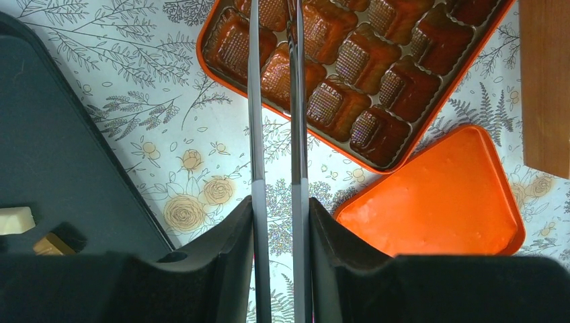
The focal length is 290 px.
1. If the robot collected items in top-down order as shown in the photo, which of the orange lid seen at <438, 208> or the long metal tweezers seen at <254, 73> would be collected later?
the orange lid
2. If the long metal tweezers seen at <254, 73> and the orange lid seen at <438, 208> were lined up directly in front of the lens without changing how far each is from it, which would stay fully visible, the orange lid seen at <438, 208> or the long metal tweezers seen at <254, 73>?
the long metal tweezers
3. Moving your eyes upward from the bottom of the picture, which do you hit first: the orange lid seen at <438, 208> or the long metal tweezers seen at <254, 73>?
the orange lid
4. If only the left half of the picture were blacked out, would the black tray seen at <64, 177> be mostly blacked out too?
yes
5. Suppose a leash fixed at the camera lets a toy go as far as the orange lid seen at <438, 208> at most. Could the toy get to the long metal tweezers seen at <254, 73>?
yes
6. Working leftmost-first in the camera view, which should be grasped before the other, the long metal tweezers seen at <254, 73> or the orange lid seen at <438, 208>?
the long metal tweezers
